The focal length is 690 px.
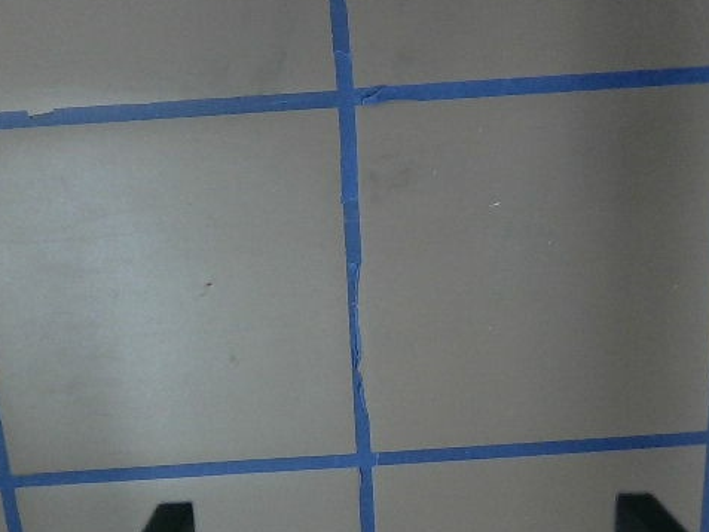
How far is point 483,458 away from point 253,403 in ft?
0.528

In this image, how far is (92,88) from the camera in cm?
40.8

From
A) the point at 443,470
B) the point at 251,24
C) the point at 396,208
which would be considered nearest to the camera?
the point at 251,24

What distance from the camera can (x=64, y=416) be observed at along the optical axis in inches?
17.98

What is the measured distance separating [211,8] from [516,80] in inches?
7.24

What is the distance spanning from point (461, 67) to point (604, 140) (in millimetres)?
99

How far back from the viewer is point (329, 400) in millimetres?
459

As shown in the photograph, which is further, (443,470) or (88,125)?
(443,470)

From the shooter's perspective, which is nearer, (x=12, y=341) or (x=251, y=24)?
(x=251, y=24)

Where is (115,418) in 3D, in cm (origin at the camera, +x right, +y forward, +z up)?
(-15.9, 45.8, -10.1)

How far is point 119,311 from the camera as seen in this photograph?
44.1cm

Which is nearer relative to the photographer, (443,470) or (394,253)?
(394,253)

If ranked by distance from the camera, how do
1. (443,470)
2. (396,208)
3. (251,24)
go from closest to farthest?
(251,24) < (396,208) < (443,470)

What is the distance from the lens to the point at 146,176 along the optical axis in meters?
0.421

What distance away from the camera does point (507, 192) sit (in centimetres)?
42.9

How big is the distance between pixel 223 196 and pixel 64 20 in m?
0.135

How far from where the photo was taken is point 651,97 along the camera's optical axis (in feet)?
1.369

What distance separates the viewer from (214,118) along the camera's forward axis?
1.357ft

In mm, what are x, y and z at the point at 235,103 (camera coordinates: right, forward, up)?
(-71, 412, 97)

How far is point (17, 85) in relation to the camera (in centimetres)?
40.6

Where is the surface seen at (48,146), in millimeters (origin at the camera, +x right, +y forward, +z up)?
(-185, 415, 72)

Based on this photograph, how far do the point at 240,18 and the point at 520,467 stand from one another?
0.343m

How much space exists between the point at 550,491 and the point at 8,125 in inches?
16.70
